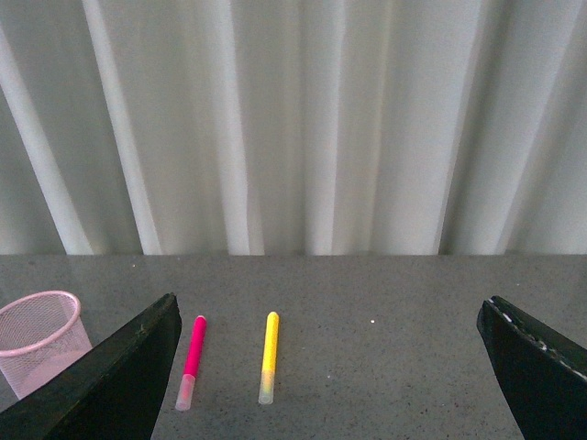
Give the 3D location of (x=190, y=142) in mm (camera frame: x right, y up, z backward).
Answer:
(-168, 133, -591)

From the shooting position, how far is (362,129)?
0.574 meters

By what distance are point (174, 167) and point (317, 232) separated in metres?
0.265

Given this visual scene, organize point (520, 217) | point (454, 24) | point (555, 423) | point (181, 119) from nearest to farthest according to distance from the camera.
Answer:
point (555, 423)
point (454, 24)
point (181, 119)
point (520, 217)

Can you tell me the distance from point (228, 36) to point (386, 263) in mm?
424

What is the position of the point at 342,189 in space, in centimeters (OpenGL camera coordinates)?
(8.0, 5.8, -60.1)

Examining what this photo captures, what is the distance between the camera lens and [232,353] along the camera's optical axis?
1.496ft

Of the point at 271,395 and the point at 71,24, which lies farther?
the point at 71,24

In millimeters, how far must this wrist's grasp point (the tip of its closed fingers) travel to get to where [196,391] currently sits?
369

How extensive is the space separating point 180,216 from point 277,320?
10.90 inches

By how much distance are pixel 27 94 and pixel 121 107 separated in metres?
0.127

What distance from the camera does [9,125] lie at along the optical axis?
573 millimetres

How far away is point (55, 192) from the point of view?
0.588 m

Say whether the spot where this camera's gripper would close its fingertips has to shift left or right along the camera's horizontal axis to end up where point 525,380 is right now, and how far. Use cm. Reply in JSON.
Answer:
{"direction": "right", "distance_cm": 4.4}

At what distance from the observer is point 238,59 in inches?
19.17

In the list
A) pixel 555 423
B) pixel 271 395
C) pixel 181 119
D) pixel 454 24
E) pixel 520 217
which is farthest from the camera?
pixel 520 217

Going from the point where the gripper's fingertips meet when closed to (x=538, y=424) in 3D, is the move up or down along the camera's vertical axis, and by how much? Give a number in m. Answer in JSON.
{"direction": "down", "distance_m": 0.021}

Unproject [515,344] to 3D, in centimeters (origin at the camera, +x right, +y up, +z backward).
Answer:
(5.1, -2.8, -8.4)

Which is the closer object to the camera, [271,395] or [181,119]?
[271,395]

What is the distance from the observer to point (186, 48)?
519 millimetres

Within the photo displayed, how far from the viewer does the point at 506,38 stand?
506 millimetres

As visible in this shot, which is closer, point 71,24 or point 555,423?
point 555,423

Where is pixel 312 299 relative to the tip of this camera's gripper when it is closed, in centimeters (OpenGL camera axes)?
(2.0, -8.9, -44.6)

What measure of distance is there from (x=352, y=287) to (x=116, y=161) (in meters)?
0.448

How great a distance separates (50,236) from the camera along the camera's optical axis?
67.8 centimetres

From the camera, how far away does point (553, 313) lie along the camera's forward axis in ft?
1.677

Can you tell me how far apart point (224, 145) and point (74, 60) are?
0.798 feet
